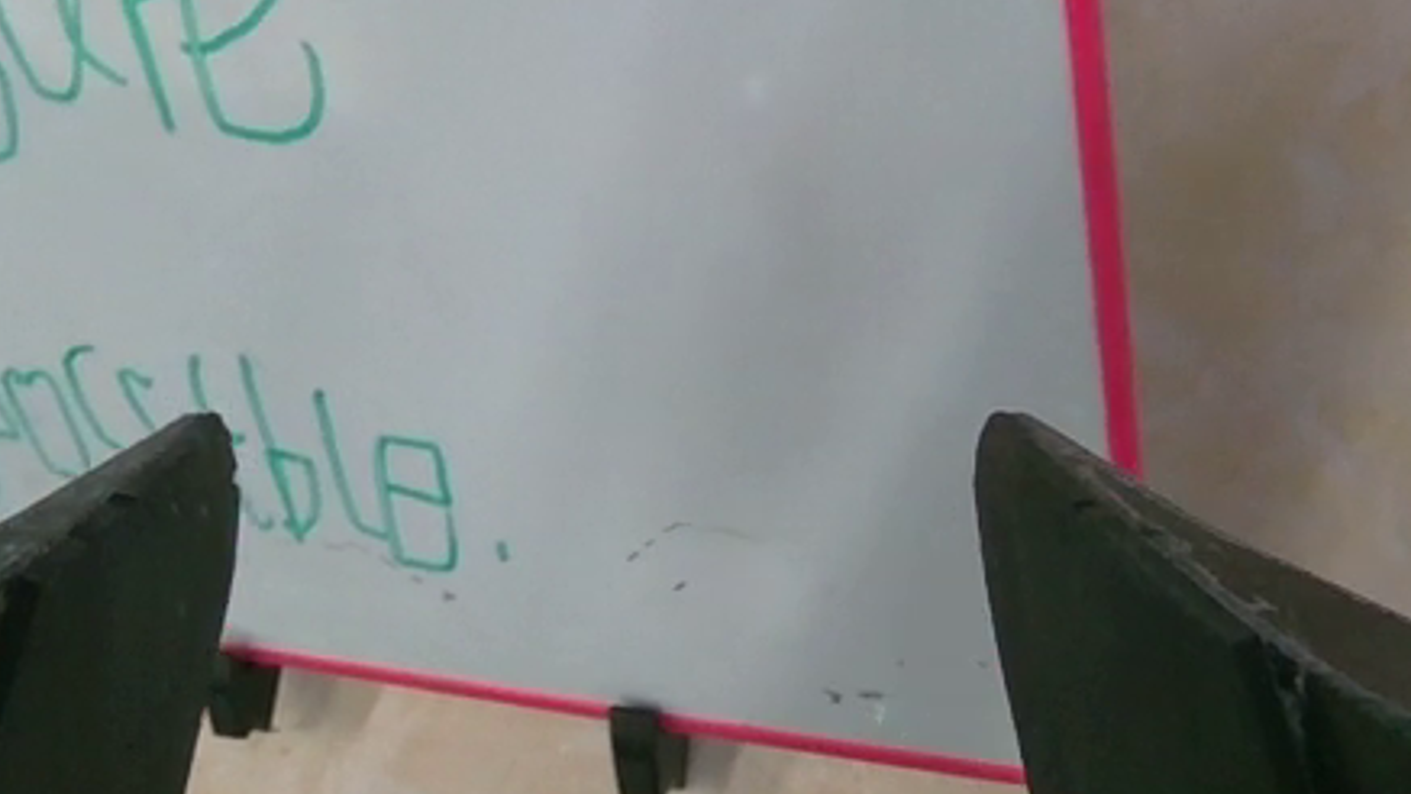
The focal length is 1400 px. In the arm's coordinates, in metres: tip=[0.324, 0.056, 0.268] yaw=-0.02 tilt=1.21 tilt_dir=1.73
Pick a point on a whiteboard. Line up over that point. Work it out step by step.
Whiteboard: pixel (634, 46)
Where the gripper would land: (1036, 596)
Offset right in the image ≈ -0.041 m
Offset up in the image ≈ 0.096 m
Image right, in the arm's axes = (cos(yaw), sin(yaw)) = (cos(-0.02), sin(-0.02)) = (1.000, -0.020)
Image up, in the arm's axes = (-sin(yaw), cos(yaw)) = (0.020, 1.000)
Move = offset right × image right + offset up × image up = -0.041 × (1.000, -0.020) + 0.096 × (0.020, 1.000) = (-0.039, 0.097) m
Goal = tip + move = (0.324, 0.056) + (-0.039, 0.097) = (0.285, 0.153) m
Length of the move = √((-0.039)² + 0.097²) = 0.105 m
Already lined up (within 0.02 m)? 0.105 ≥ 0.02, so no
